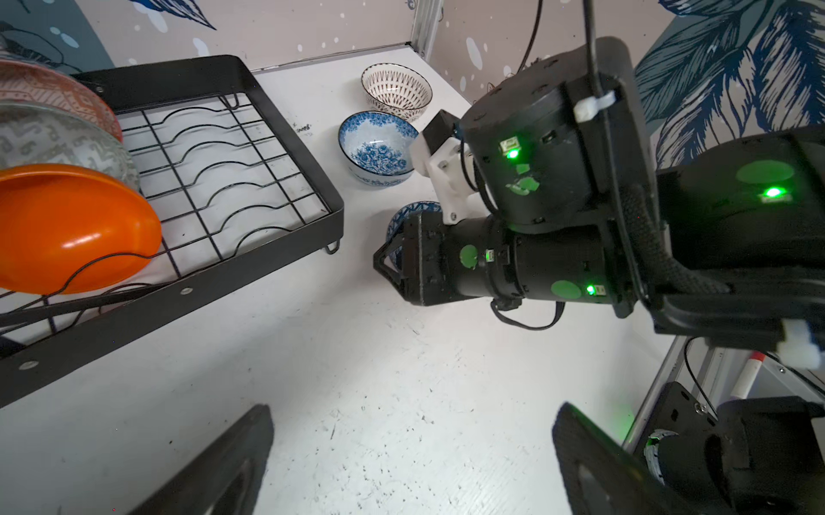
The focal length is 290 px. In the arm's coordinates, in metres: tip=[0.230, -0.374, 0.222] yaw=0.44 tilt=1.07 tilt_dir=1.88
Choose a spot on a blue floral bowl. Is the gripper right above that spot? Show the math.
Blue floral bowl: at (376, 136)
Going straight down, the gripper lands at: (355, 445)
Error right in the image ≈ -0.006 m, ignoring height (the point only appears right of the landing spot because of the viewpoint)
Error up in the image ≈ 0.370 m
Image right, in the arm's axes = (cos(yaw), sin(yaw)) = (cos(0.44), sin(0.44)) = (0.905, 0.426)
Image up, in the arm's axes = (-sin(yaw), cos(yaw)) = (-0.426, 0.905)
Move = error right × image right + error up × image up = -0.006 × (0.905, 0.426) + 0.370 × (-0.426, 0.905) = (-0.163, 0.332) m
Target = tip + move = (0.230, -0.374) + (-0.163, 0.332) = (0.067, -0.042) m
Distance to move = √((-0.163)² + 0.332²) = 0.370 m
Lined up (within 0.02 m)? 0.370 ≥ 0.02, so no
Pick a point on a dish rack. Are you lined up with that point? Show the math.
Dish rack: at (242, 195)
Going straight down, the gripper lands at: (355, 445)
Error right in the image ≈ -0.155 m
Error up in the image ≈ 0.233 m
Image right, in the arm's axes = (cos(yaw), sin(yaw)) = (cos(0.44), sin(0.44)) = (0.905, 0.426)
Image up, in the arm's axes = (-sin(yaw), cos(yaw)) = (-0.426, 0.905)
Move = error right × image right + error up × image up = -0.155 × (0.905, 0.426) + 0.233 × (-0.426, 0.905) = (-0.240, 0.145) m
Target = tip + move = (0.230, -0.374) + (-0.240, 0.145) = (-0.010, -0.229) m
Distance to move = √((-0.240)² + 0.145²) = 0.280 m
Lined up (within 0.02 m)? 0.280 ≥ 0.02, so no
